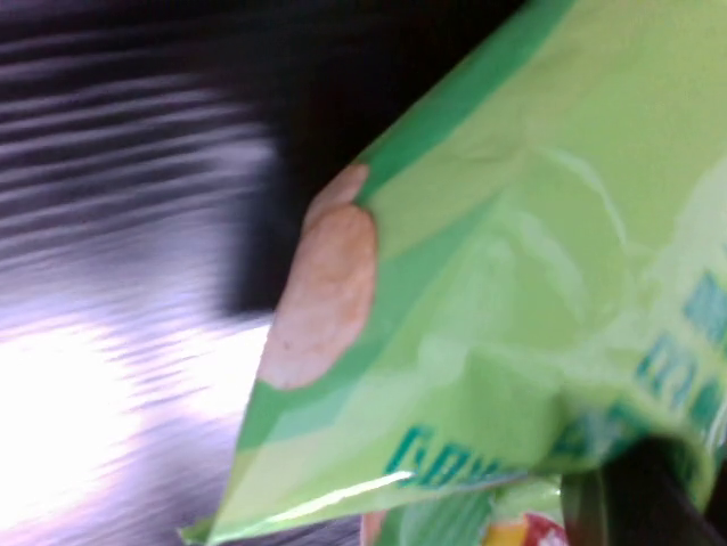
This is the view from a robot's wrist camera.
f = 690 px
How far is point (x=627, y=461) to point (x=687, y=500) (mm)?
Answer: 8 millimetres.
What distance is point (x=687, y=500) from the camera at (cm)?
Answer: 8.3 centimetres.
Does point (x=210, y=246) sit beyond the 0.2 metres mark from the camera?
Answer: Nope.
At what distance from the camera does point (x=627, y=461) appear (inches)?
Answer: 3.5 inches.
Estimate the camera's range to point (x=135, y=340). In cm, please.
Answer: 13.2 centimetres.
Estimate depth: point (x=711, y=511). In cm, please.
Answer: 9.2 centimetres.
